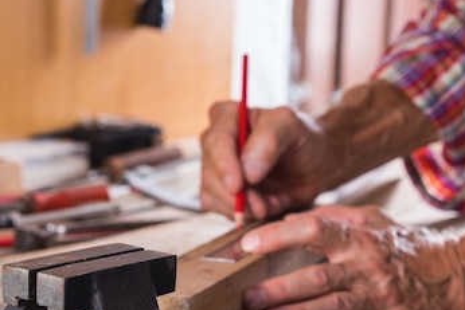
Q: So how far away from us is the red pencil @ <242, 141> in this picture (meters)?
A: 1.772 m.
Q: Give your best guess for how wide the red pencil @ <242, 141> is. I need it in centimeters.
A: 0.7 cm.
